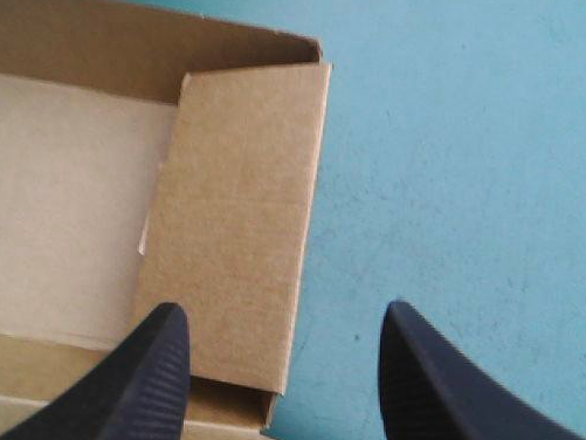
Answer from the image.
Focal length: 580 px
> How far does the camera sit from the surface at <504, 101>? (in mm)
approx. 451 millimetres
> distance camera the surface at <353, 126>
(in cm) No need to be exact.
approx. 43 centimetres
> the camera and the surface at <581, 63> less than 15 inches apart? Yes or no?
no
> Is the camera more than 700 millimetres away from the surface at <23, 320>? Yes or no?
no
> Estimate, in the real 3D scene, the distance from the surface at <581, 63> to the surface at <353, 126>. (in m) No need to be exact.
approx. 0.20 metres
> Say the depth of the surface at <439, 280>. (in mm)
approx. 408 millimetres
